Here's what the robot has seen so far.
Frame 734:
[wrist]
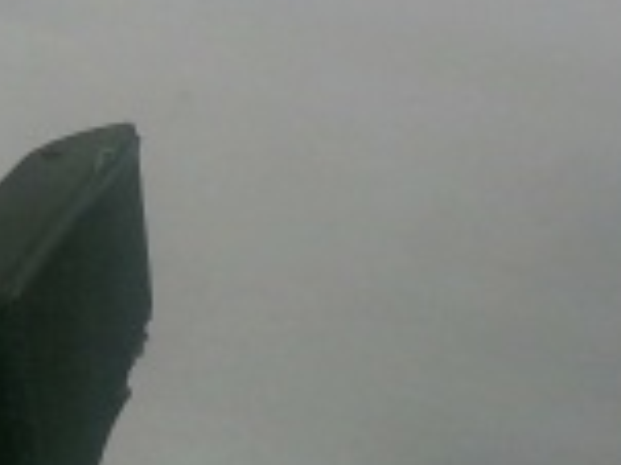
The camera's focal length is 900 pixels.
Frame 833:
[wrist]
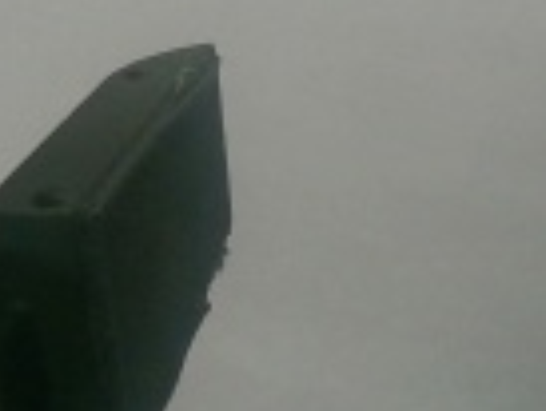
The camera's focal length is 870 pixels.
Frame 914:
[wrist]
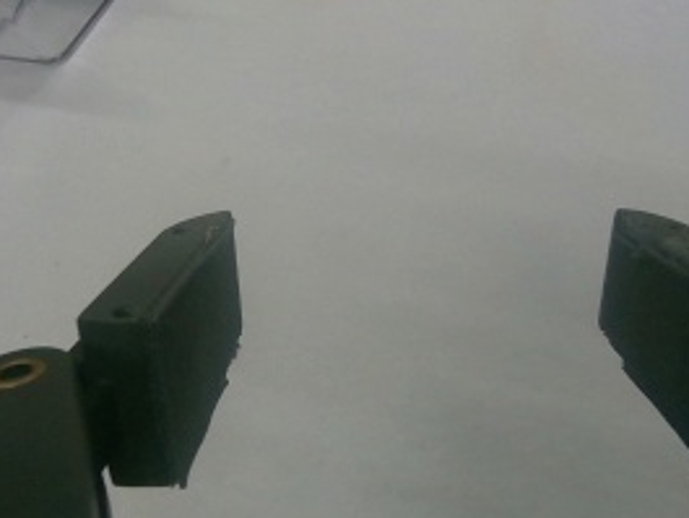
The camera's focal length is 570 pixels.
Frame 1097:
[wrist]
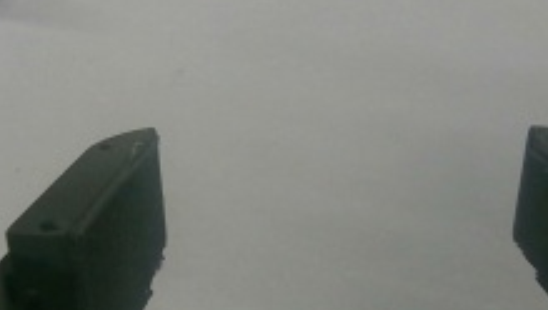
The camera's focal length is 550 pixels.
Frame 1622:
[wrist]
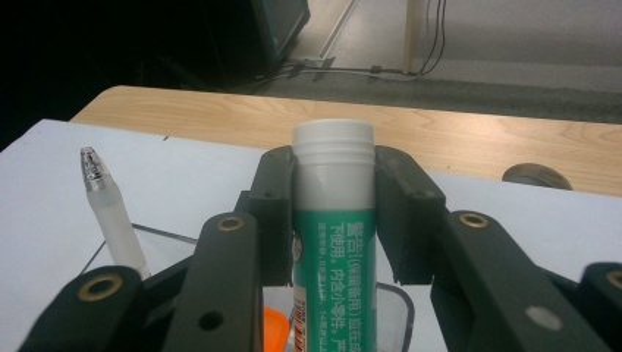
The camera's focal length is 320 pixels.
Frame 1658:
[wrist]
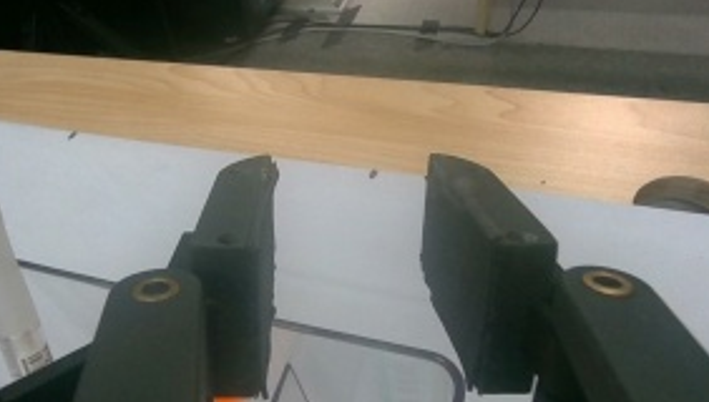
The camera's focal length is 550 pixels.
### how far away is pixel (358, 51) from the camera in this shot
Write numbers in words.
One thousand five hundred seventeen millimetres.

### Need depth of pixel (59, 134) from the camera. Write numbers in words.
Three hundred forty-two millimetres.

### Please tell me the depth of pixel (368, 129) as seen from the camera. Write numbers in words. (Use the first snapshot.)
One hundred eighty-seven millimetres.

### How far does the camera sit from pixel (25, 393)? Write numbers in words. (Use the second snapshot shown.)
Seventy-nine millimetres.

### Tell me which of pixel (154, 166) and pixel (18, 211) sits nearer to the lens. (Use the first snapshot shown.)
Pixel (18, 211).

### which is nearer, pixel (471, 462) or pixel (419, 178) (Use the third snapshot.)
Pixel (471, 462).

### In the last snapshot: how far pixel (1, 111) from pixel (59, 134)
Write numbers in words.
One hundred one millimetres.

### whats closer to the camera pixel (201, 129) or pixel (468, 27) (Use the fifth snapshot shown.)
Pixel (201, 129).

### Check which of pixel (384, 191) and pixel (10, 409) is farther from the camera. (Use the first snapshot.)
Pixel (384, 191).

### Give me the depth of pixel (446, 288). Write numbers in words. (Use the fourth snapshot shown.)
One hundred forty-two millimetres.

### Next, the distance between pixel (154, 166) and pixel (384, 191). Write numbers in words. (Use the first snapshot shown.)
Forty-nine millimetres.

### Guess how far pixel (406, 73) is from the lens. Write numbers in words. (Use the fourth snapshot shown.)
One hundred eighty-three millimetres.

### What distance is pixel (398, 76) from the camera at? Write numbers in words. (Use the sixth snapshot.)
One thousand four hundred twenty-eight millimetres.

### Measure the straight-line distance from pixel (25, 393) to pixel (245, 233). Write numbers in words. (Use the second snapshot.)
Ninety-three millimetres.

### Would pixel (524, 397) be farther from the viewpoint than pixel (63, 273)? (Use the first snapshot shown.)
Yes.

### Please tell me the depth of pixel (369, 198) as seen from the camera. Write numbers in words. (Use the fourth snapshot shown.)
One hundred sixty millimetres.

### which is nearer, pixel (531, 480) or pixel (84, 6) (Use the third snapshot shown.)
Pixel (531, 480).

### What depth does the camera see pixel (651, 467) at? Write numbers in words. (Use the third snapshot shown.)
One hundred thirty millimetres.

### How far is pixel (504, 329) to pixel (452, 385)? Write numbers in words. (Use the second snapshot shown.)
Thirteen millimetres.

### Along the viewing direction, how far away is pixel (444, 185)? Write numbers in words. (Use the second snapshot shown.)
One hundred sixty-three millimetres.

